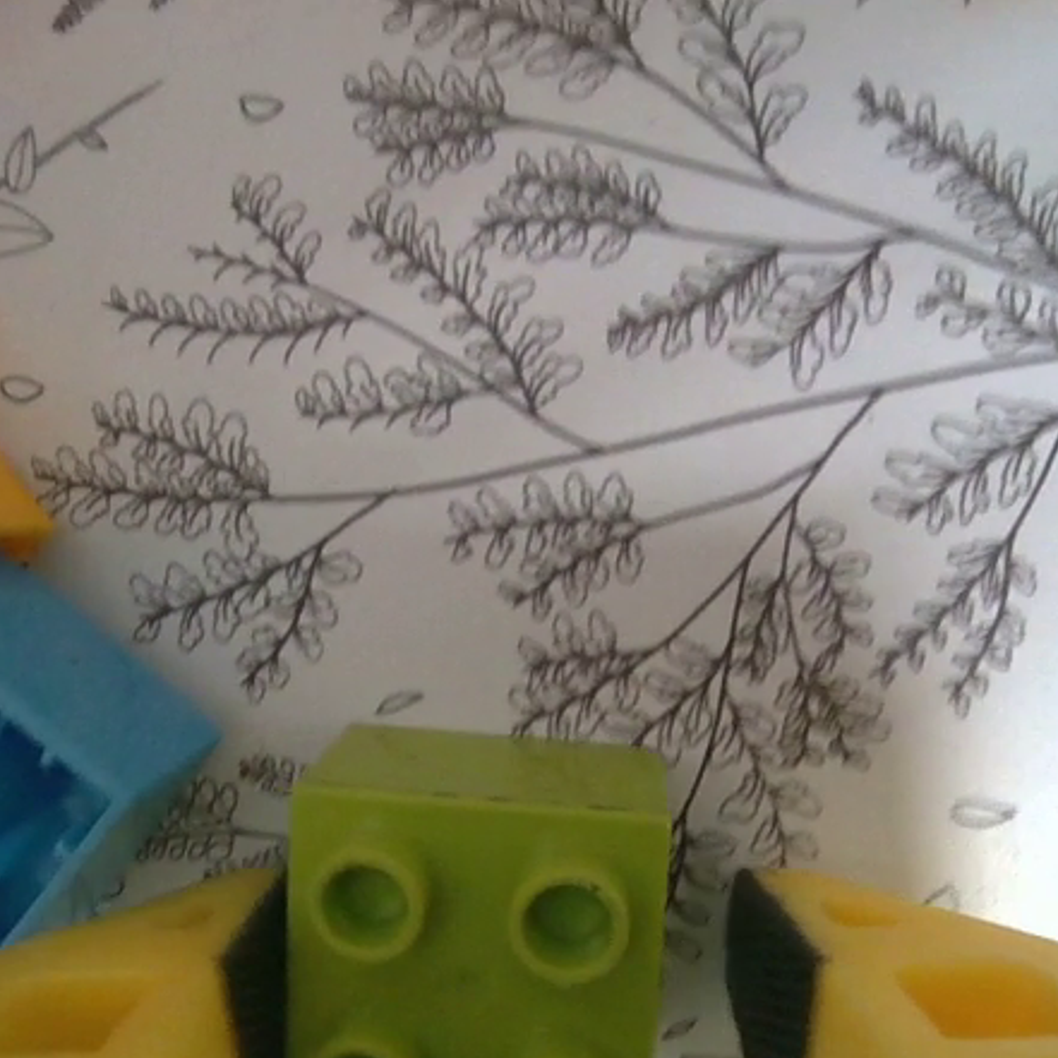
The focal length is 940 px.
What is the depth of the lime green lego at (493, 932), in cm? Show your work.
Actual span ≈ 3.2 cm
Edge pixels: (288, 931), (662, 934)
Span in the image = √((662 - 288)² + (934 - 931)²) = 374 px
Distance from the camera = focal length × actual span / span in the image = 940 × 3.2 / 374 = 8.0 cm
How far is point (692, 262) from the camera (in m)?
0.09
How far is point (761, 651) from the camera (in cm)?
9.1
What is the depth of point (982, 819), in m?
0.09
